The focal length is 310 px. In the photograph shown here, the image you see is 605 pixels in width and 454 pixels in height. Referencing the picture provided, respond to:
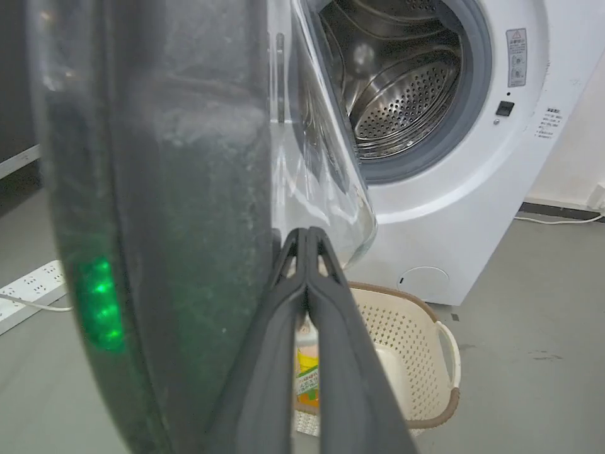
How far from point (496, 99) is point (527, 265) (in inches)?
25.90

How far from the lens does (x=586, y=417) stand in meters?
0.553

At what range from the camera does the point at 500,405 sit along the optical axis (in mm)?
571

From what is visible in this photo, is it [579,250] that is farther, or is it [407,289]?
[579,250]

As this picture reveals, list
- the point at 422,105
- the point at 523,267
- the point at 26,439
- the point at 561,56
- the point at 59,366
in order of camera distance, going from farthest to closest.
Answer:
the point at 523,267
the point at 422,105
the point at 59,366
the point at 26,439
the point at 561,56

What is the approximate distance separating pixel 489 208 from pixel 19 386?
0.907 m

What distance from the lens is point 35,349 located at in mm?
603

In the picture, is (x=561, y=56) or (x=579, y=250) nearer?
(x=561, y=56)

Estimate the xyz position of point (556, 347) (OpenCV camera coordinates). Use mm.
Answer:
(588, 281, 677)

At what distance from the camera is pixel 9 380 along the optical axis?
55.2cm

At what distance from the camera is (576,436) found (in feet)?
1.730

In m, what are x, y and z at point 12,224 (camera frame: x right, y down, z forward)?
(-0.848, -0.008, 0.897)

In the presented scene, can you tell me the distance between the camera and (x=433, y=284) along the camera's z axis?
2.240 feet

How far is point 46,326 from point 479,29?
3.118ft

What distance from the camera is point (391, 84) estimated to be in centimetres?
79.2

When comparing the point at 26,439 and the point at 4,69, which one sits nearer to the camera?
the point at 26,439

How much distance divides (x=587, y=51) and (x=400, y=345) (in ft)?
1.877

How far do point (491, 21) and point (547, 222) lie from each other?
38.38 inches

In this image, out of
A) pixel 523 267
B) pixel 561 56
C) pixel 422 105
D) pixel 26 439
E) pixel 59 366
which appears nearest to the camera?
pixel 561 56

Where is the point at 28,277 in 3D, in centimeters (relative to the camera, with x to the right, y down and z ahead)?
(-62.9, 11.6, 70.6)

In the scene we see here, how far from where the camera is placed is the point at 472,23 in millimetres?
400

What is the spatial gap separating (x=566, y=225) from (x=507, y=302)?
1.871 feet

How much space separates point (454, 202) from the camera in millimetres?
551
